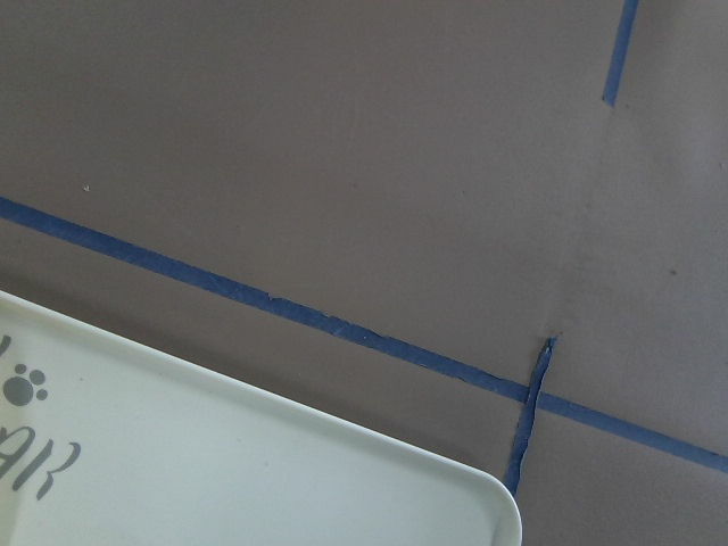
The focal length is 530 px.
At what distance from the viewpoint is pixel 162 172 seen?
0.286 m

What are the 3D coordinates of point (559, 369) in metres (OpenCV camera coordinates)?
(0.119, 0.057, 0.325)

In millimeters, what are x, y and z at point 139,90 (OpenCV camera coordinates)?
(-123, -102, 289)

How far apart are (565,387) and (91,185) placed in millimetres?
294

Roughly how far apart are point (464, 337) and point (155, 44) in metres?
0.242

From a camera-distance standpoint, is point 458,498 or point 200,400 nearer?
point 200,400

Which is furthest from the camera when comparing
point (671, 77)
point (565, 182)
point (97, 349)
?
point (671, 77)

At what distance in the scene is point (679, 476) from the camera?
1.099 ft

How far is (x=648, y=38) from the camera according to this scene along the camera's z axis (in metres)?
0.377

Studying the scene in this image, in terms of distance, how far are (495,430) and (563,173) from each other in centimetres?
17.0

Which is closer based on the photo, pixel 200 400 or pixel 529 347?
pixel 200 400

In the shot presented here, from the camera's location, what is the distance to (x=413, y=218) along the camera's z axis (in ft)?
1.038

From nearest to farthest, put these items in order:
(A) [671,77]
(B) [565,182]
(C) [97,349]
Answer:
(C) [97,349]
(B) [565,182]
(A) [671,77]

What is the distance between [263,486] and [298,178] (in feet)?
0.552

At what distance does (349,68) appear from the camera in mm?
320

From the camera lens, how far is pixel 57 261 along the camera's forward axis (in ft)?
0.878

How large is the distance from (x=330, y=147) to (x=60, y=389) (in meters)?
0.191

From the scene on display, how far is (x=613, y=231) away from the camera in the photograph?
0.348m

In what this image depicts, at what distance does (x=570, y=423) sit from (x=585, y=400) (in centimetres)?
1.7

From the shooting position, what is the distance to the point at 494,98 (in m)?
0.341

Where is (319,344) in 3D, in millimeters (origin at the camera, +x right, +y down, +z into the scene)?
(-25, 38, 293)

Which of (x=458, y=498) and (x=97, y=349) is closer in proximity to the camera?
(x=97, y=349)

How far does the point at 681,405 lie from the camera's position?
0.342 m
